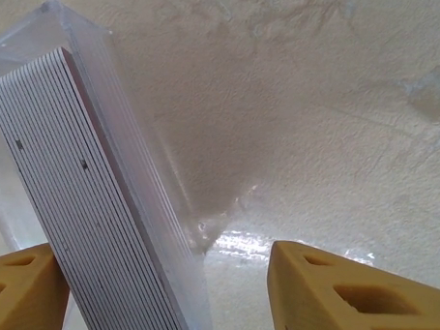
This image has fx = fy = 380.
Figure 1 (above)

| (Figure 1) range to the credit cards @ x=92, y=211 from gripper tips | 27 millimeters |
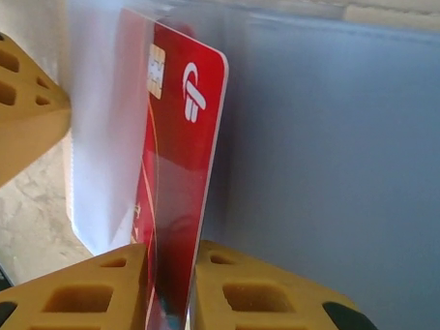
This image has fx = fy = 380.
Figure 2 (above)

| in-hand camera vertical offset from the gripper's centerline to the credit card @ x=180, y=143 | Up: 33 millimeters |
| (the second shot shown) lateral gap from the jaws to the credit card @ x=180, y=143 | Right: 2 millimeters |
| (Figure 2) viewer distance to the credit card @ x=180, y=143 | 78 millimeters |
